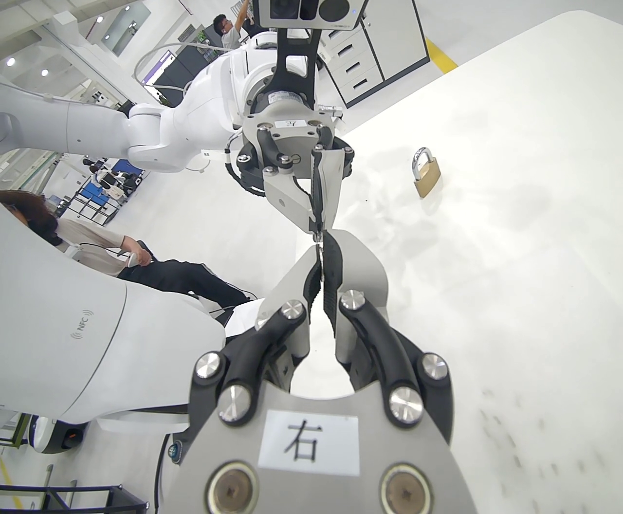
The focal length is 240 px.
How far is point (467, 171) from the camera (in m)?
0.309
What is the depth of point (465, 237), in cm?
26.9
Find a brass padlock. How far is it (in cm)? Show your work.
Position in the image: (426, 174)
Endpoints: (413, 174), (439, 170)
Apparent size = √((439 - 413)² + (174 - 170)²) = 26 px
True size ≈ 3.5 cm
Distance = focal length · true size / apparent size = 240 · 3.5 / 26 = 32.3 cm
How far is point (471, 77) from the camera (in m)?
0.392
